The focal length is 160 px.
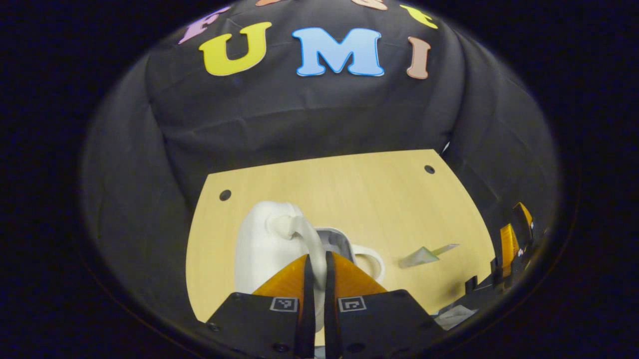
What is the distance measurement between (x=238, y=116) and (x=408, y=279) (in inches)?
44.39

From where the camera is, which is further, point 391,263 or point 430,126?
point 430,126

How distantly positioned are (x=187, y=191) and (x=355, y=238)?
4.233 ft

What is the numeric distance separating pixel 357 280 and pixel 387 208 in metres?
0.548

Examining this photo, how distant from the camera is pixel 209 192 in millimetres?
660

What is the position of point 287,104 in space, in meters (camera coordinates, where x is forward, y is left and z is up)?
(0.722, 0.165, 0.467)

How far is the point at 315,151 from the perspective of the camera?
961mm

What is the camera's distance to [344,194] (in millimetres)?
637

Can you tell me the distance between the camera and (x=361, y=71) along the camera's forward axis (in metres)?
0.578

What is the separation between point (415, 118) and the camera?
79.7cm

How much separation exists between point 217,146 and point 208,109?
0.286m

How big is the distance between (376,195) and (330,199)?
19.3cm

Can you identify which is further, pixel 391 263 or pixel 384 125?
pixel 384 125

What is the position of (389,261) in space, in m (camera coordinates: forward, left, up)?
(0.432, -0.231, -0.286)

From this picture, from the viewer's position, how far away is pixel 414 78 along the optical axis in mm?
580

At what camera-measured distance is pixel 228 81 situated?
1.805 feet

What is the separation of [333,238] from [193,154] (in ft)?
3.463

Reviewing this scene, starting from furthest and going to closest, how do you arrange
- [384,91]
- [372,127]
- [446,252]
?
1. [372,127]
2. [384,91]
3. [446,252]

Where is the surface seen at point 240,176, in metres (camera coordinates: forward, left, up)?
(0.723, 0.387, 0.043)

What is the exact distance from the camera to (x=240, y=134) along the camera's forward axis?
810 mm

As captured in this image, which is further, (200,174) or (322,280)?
(200,174)

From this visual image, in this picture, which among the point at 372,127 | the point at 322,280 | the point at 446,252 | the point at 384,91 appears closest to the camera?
the point at 322,280

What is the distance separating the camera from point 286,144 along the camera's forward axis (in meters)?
0.905
